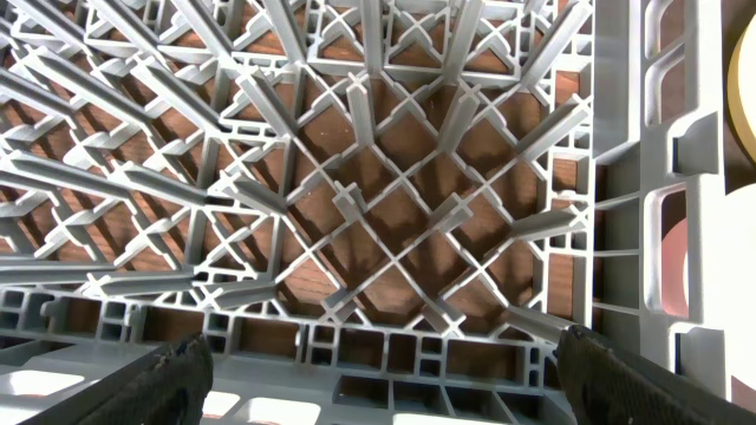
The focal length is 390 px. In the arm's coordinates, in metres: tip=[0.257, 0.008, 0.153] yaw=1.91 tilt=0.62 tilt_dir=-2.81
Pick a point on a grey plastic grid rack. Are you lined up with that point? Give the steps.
Grey plastic grid rack: at (83, 46)
Going straight down, the gripper lands at: (378, 305)
Error right in the image ≈ -0.214 m
Error up in the image ≈ 0.181 m
Image right, in the arm's axes = (cos(yaw), sin(yaw)) = (cos(1.91), sin(1.91)) = (-0.333, 0.943)
Image up, in the arm's axes = (-sin(yaw), cos(yaw)) = (-0.943, -0.333)
Move = error right × image right + error up × image up = -0.214 × (-0.333, 0.943) + 0.181 × (-0.943, -0.333) = (-0.099, -0.262) m
Goal = tip + move = (0.257, 0.008) + (-0.099, -0.262) = (0.158, -0.254) m
Distance to move = √((-0.099)² + (-0.262)²) = 0.280 m
Lined up (within 0.02 m)? 0.280 ≥ 0.02, so no
